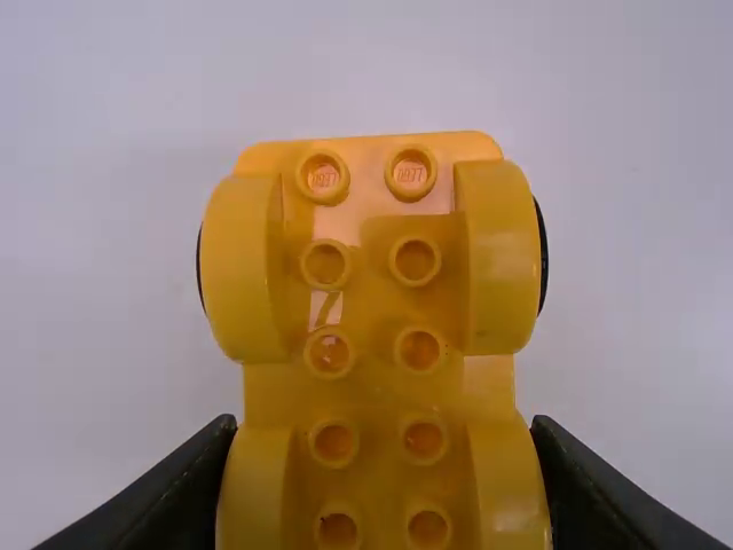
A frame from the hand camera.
Report the depth value at pixel (176, 479). [cm]
6.6cm
how much deeper in the frame is pixel (180, 224) than pixel (316, 503)
[cm]
8.0cm
Which sits in front relative to the camera, pixel (318, 228) or pixel (167, 40)?
Pixel (318, 228)
